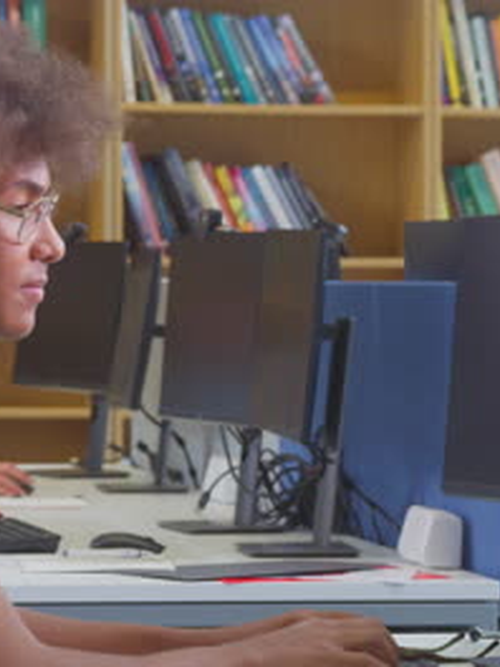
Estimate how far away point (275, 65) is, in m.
4.777
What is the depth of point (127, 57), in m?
4.664
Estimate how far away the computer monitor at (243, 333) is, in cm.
307.4
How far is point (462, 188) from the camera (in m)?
4.855
